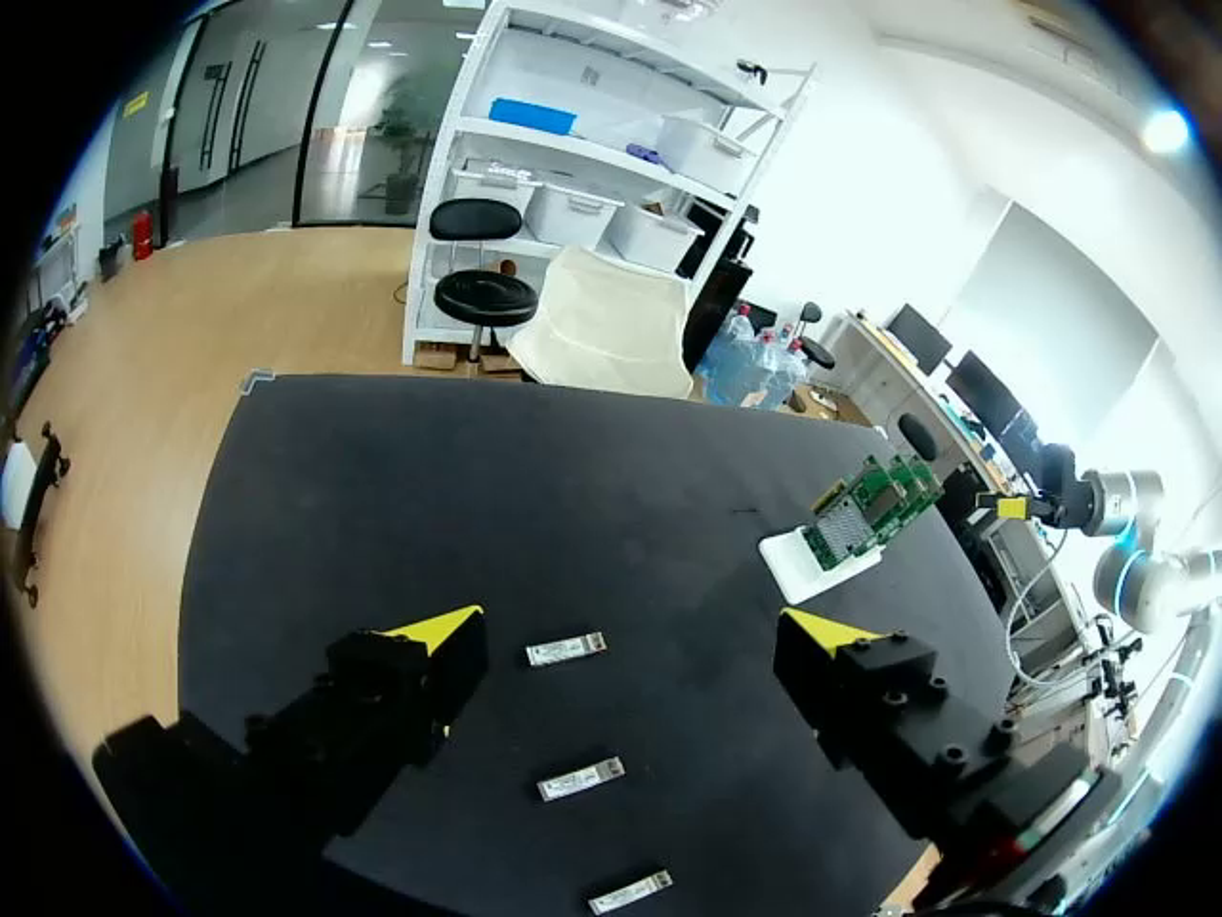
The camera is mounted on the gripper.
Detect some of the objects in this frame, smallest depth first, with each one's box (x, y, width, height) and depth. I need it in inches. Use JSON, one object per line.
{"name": "green circuit board", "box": [804, 455, 139, 114], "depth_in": 13.2}
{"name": "white plastic stand", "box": [758, 525, 126, 81], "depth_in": 16.2}
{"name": "white plastic storage bin", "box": [451, 160, 91, 54], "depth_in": 37.6}
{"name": "black stool", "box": [430, 199, 108, 164], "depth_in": 38.4}
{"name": "white storage shelf", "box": [456, 117, 279, 93], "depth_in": 39.5}
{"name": "white plastic storage bin", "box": [657, 115, 99, 78], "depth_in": 43.4}
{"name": "white plastic storage bin", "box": [525, 181, 99, 67], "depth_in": 46.2}
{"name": "beige chair", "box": [506, 246, 185, 153], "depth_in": 50.3}
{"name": "white plastic storage bin", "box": [607, 206, 98, 67], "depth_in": 52.7}
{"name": "black stool", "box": [897, 413, 41, 49], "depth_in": 76.2}
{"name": "clear plastic water bottle", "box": [731, 329, 52, 80], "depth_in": 79.6}
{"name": "clear plastic water bottle", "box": [760, 340, 48, 71], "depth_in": 80.7}
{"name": "clear plastic water bottle", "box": [695, 304, 59, 76], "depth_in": 81.2}
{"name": "black stool", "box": [796, 302, 40, 69], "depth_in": 92.3}
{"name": "black computer monitor", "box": [886, 304, 65, 70], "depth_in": 98.7}

